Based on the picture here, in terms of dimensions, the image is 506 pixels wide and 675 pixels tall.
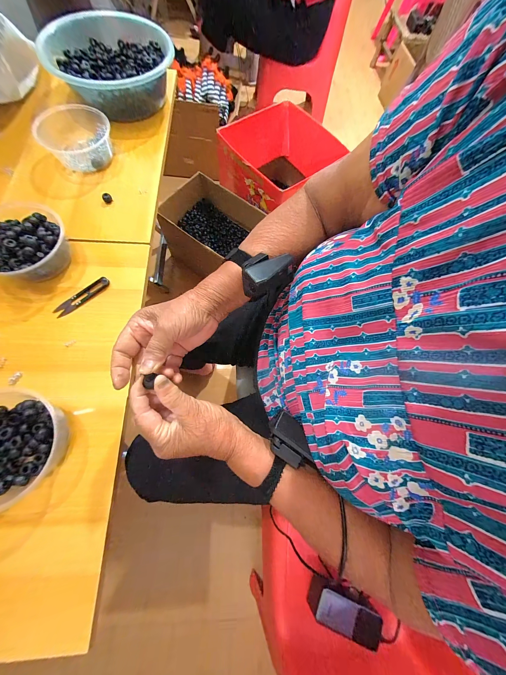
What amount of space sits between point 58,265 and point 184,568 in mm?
1025

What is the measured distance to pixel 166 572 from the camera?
2.494 feet

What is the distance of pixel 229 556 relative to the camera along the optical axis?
85.6 cm

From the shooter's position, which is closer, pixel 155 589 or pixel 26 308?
pixel 26 308

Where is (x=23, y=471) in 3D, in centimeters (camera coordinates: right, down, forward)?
(-31.4, 18.3, 30.3)

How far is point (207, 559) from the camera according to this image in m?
0.832

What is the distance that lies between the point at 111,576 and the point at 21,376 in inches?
29.66

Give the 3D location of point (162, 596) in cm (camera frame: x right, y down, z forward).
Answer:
(-28.3, 80.3, 68.8)

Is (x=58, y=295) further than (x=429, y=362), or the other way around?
(x=58, y=295)

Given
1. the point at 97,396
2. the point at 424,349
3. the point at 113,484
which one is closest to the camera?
the point at 424,349

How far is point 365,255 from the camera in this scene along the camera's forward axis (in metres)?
0.193

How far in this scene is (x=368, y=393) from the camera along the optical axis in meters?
0.175

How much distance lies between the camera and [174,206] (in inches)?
33.36

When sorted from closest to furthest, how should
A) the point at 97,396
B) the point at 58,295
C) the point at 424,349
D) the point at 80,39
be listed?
the point at 424,349 → the point at 97,396 → the point at 58,295 → the point at 80,39

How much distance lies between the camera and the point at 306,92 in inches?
47.80

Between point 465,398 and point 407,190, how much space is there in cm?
14.5

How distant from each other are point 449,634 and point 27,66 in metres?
1.098

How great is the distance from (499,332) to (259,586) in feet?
2.724

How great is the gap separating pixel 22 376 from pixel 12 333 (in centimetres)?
8.1

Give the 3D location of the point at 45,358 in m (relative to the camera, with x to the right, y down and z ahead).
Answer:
(-0.339, 0.034, 0.362)

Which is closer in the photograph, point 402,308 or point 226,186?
point 402,308

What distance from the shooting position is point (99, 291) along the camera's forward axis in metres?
0.401

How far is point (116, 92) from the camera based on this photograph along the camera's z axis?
1.554ft
